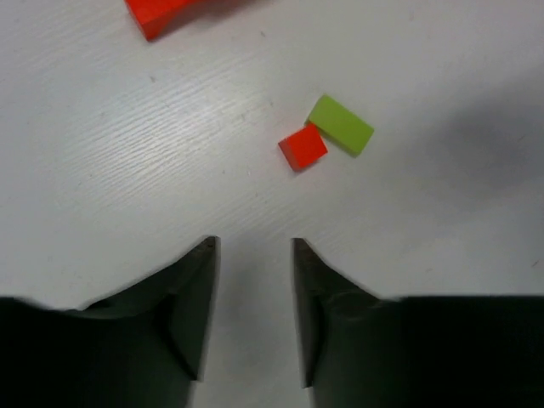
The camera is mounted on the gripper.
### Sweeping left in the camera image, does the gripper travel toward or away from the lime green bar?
Away from.

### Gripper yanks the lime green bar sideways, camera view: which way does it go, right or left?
Left.

